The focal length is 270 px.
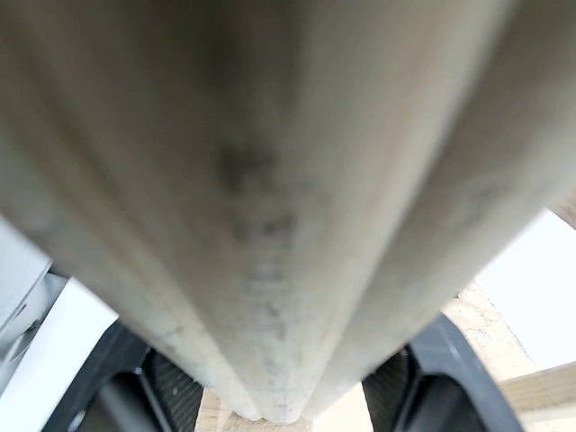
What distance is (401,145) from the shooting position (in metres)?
0.040

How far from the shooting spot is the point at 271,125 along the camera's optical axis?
3.8cm

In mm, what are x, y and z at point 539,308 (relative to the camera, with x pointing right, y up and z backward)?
(236, -69, -251)

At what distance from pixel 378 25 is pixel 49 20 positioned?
0.044m

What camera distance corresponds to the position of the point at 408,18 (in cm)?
3.4

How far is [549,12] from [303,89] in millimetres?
33

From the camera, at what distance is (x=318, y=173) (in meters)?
0.040

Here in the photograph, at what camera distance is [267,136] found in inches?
1.52

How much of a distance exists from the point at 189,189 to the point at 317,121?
0.021m

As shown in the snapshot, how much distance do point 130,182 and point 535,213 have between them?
66 millimetres

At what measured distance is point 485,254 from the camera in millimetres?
48

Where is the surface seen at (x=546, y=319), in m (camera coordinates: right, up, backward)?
(0.234, -0.077, -0.242)

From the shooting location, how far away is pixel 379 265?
47mm

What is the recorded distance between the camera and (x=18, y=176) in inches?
1.71

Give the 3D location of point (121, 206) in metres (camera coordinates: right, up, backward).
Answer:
(-0.026, 0.004, -0.044)

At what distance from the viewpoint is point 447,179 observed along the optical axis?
0.134 feet

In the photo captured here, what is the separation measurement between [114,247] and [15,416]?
0.191 metres
